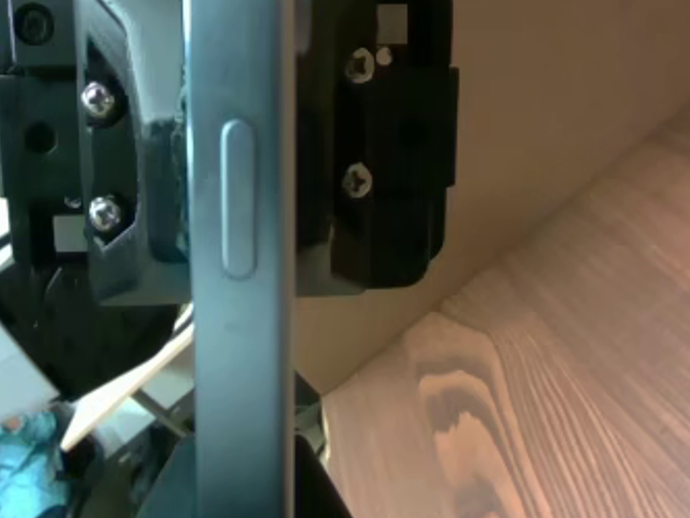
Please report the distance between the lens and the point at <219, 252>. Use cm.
5.9
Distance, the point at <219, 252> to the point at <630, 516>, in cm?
51.8
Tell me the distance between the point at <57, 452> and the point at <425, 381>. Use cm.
190.9
